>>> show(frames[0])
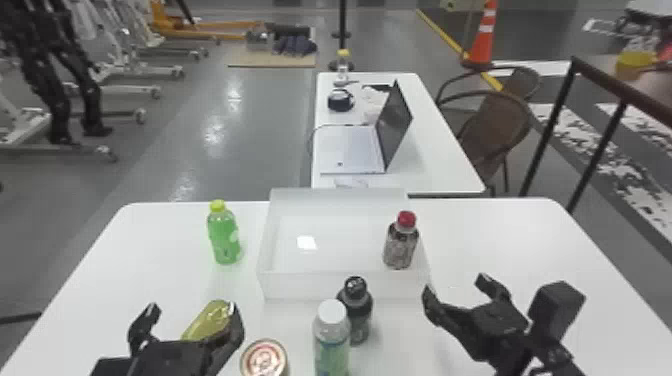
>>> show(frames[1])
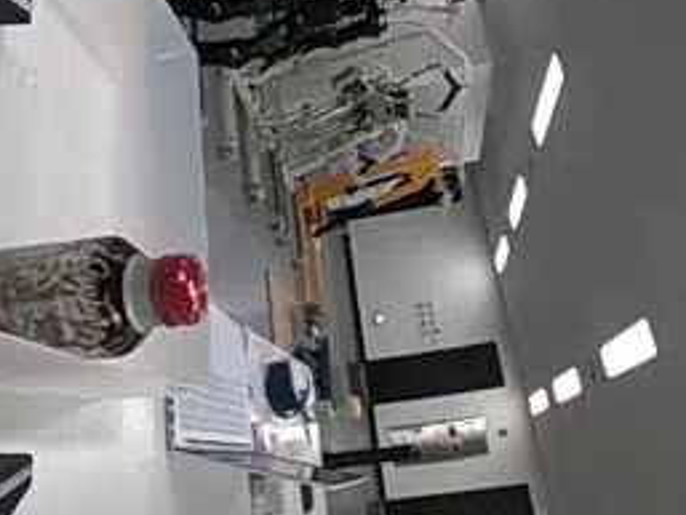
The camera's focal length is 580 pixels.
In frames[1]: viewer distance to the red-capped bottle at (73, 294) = 0.28 metres.
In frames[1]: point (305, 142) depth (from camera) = 4.91 metres.
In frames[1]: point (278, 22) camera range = 2.97 metres.
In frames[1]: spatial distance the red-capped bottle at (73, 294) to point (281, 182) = 5.30 metres.
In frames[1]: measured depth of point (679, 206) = 3.60 metres.
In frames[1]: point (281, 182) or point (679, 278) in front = Point (679, 278).
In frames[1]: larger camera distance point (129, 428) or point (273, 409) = Point (273, 409).
